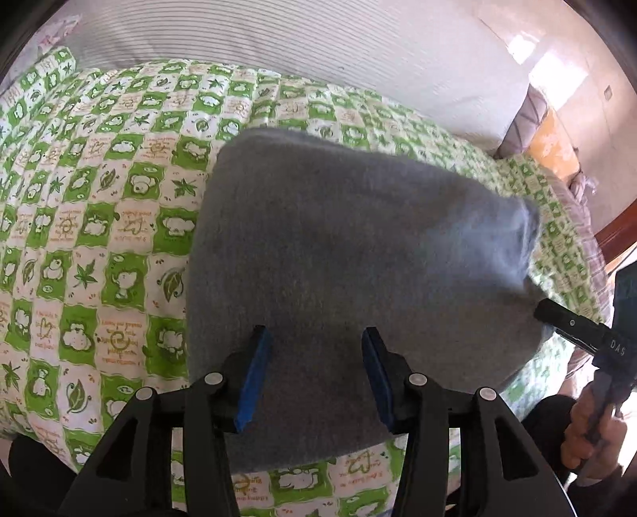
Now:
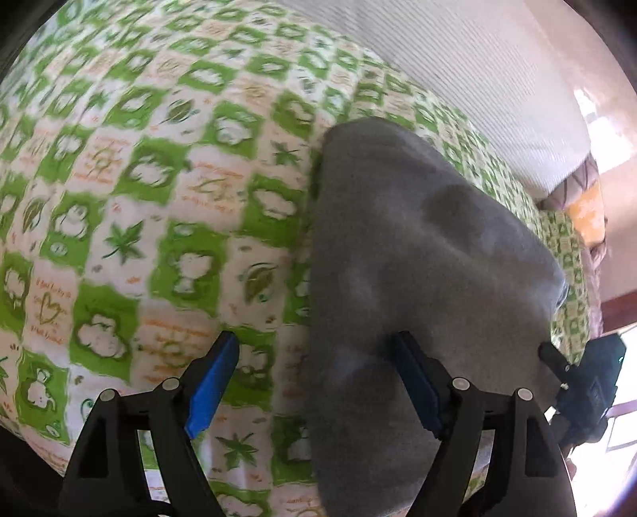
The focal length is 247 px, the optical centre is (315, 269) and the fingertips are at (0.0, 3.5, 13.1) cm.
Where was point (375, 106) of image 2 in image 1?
[267, 119]
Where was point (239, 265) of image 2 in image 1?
[157, 273]
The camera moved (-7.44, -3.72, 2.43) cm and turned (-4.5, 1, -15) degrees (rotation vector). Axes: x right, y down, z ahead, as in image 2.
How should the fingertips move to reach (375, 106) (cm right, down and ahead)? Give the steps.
Match in image 1: (267, 119)
Lens distortion: too large to triangulate
Estimated depth ≈ 21.5 cm
Right of the camera ≈ 6.4 cm
Down from the camera ≈ -17.3 cm
Offset = (right, down, depth) − fingertips = (6.4, -17.3, 21.5) − (0.0, 3.5, 13.1) = (6.4, -20.8, 8.4) cm
Between the fingers? no
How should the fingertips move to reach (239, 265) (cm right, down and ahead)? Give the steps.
Match in image 1: (157, 273)
Lens distortion: too large to triangulate
Estimated depth ≈ 12.5 cm
Right of the camera = (x − centre x) × depth ÷ focal length = (239 − 315) × 12.5 ÷ 247 = -3.8 cm
Down from the camera = (y − centre y) × depth ÷ focal length = (265 − 269) × 12.5 ÷ 247 = -0.2 cm
Offset = (right, down, depth) − fingertips = (-3.8, -0.2, 12.5) − (0.0, 3.5, 13.1) = (-3.8, -3.7, -0.6) cm
Between the fingers? no
